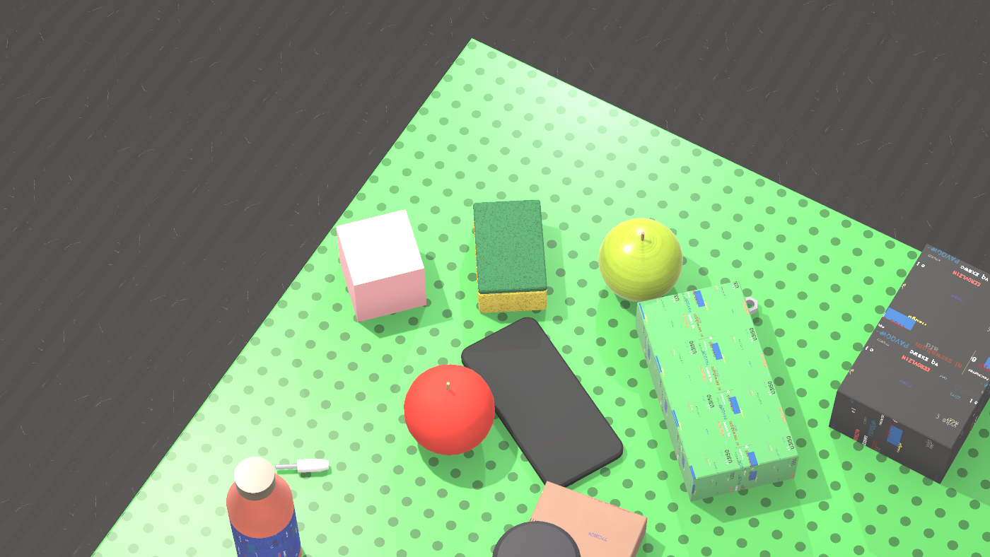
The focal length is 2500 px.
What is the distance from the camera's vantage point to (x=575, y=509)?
1962 mm

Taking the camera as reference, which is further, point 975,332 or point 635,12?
point 635,12

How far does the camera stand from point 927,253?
6.692 feet

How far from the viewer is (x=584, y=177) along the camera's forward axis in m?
2.155

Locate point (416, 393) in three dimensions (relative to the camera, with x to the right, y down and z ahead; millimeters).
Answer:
(-62, 91, 1980)

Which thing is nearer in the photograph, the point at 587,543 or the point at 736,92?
the point at 587,543

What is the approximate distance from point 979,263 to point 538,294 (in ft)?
3.227

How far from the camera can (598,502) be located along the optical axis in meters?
1.965

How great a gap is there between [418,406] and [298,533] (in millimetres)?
137

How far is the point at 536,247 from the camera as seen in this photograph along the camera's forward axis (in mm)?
2074

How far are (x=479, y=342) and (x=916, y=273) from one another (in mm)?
362

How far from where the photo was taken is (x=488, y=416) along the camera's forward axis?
198.4 centimetres

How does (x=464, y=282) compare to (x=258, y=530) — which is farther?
(x=464, y=282)

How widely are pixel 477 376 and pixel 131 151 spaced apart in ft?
3.603

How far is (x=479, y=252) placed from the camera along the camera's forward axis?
6.798 ft

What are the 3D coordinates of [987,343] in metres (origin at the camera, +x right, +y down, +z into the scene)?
(0.393, 0.052, 1.996)

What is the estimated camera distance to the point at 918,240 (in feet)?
9.547
